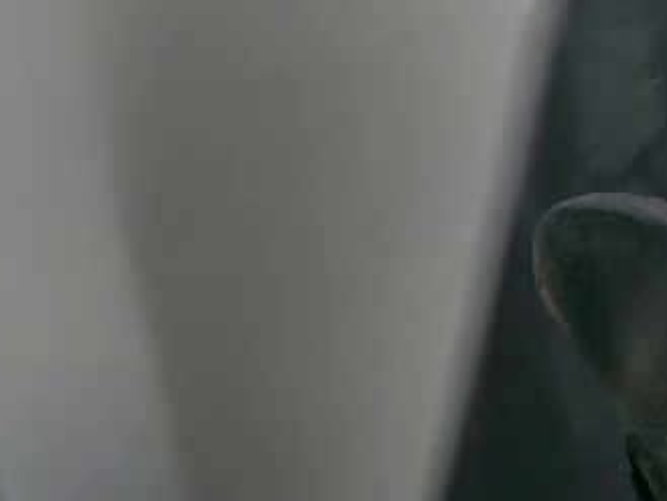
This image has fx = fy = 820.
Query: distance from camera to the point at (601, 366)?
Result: 99 mm.
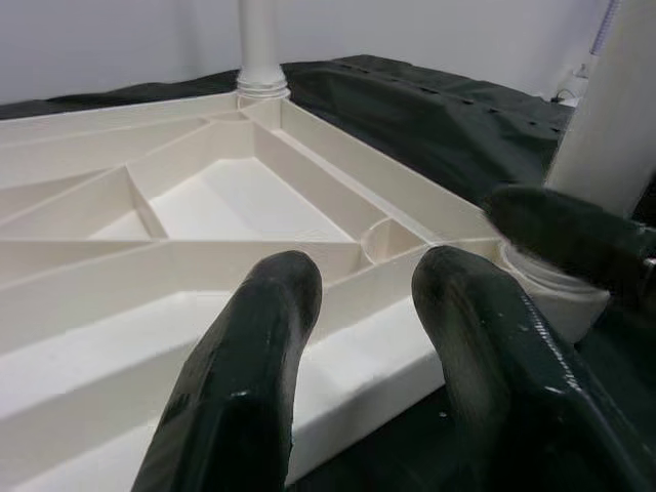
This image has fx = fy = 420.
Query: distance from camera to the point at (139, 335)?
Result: 182 mm.
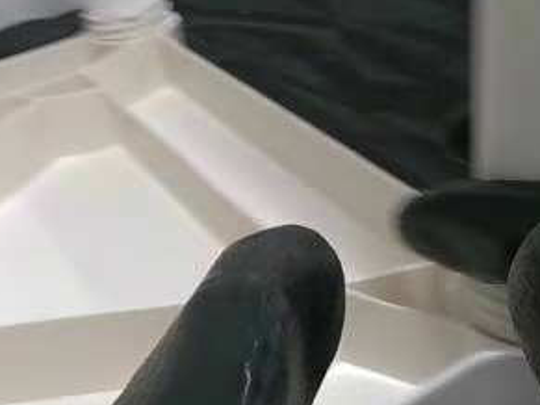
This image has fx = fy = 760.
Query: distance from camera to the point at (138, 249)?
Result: 282 mm.
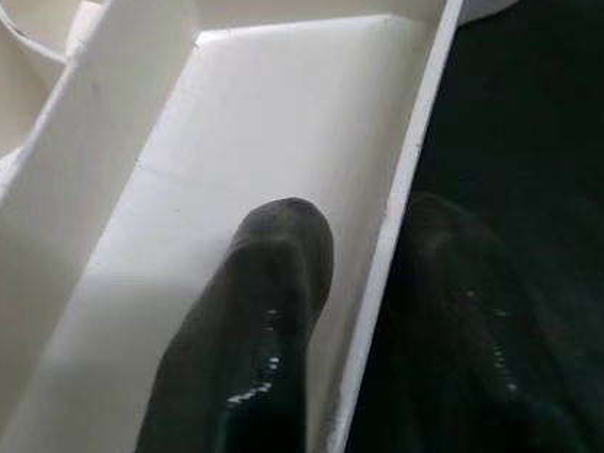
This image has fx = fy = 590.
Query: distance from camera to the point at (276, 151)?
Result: 135 mm.
